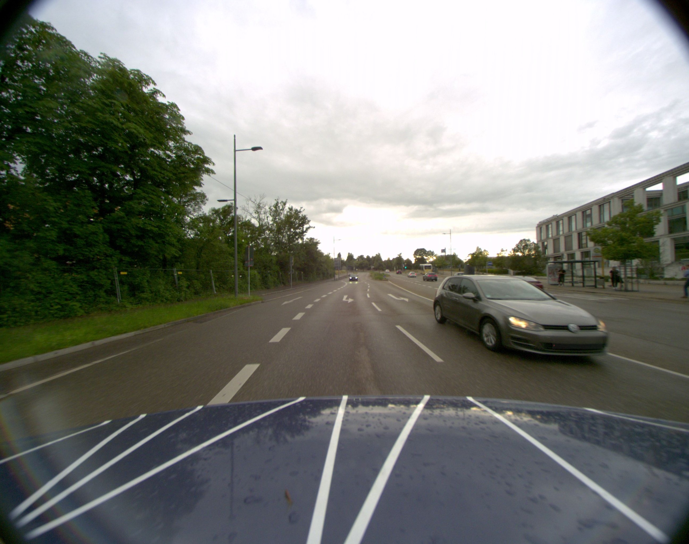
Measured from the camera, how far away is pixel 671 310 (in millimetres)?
11261

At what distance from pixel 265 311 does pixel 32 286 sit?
777cm

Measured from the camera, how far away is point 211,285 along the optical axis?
1892 centimetres

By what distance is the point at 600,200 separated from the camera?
143ft

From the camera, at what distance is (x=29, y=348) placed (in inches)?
216

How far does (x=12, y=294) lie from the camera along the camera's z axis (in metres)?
8.12

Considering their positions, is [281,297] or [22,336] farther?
[281,297]

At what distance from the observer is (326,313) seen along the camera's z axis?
10.6 metres

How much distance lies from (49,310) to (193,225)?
31.6 feet

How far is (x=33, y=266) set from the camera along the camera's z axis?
8.54 m

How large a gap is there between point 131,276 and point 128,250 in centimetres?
202

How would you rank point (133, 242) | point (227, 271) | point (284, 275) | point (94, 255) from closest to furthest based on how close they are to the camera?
1. point (94, 255)
2. point (133, 242)
3. point (227, 271)
4. point (284, 275)

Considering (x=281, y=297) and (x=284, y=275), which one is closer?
(x=281, y=297)

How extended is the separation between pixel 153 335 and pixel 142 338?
0.33 m

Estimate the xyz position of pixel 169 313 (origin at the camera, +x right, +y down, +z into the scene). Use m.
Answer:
(-7.20, 1.59, 9.90)

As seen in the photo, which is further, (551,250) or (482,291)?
(551,250)

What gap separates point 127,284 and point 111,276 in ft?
4.69

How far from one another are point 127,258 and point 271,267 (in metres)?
17.8

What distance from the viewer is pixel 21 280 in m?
8.39

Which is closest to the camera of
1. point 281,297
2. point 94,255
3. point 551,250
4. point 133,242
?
point 94,255

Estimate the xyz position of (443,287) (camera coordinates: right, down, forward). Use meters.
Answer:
(3.00, 0.40, 7.45)

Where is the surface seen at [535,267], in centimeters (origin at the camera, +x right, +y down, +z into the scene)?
(3228, -116, 4116)

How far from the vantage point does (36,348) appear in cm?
543
